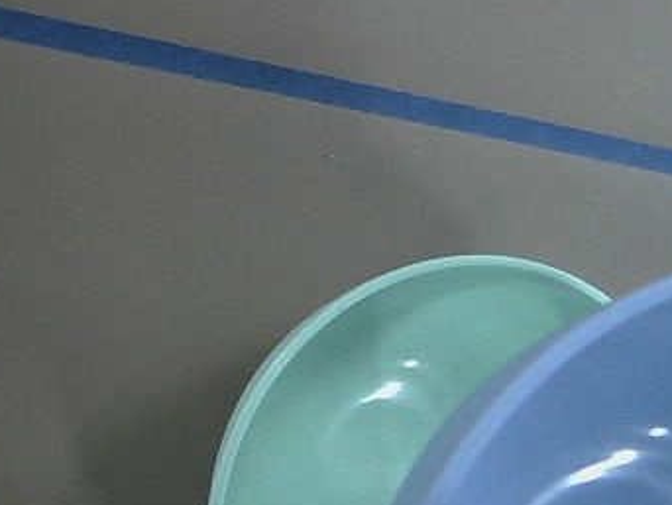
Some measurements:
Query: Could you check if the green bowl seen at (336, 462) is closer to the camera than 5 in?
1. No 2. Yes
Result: 1
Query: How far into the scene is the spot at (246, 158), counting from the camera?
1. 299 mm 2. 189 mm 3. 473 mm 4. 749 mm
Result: 1
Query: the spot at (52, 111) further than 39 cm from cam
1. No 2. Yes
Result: 1
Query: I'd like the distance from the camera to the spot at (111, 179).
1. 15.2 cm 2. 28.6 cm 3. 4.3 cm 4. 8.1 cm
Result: 2
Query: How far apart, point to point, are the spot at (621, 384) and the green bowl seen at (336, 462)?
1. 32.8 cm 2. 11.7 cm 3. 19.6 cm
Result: 2
